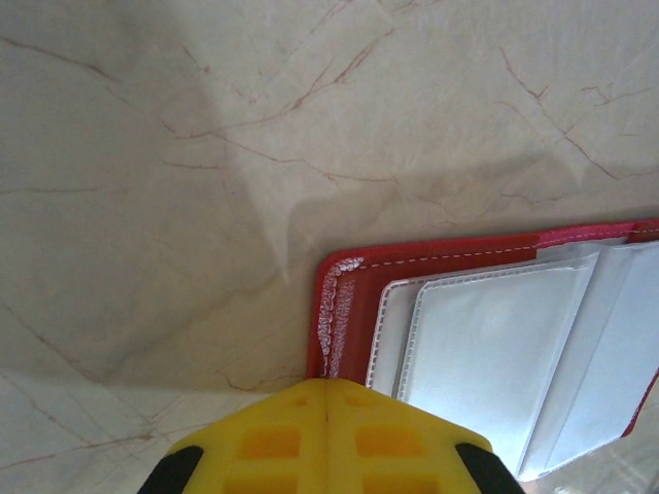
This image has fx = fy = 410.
Question: Estimate depth: the spot at x=535, y=96. I need it in cm.
Answer: 8.8 cm.

Question: Along the viewing direction, how far away is the layered pockets near x=484, y=350? I need it in cm.
Answer: 10.8 cm.

Question: Would you say the spot at x=570, y=220 is behind the spot at x=217, y=221, depth-wise, from the camera's view?
Answer: Yes.

Question: How far is the spot at x=580, y=241 from where the picture was taken? I need it in cm.
Answer: 11.1 cm.

Question: Based on this photo, what's the distance between the spot at x=570, y=220 and the layered pockets near x=484, y=350? I need it in cm.
Answer: 4.3 cm.

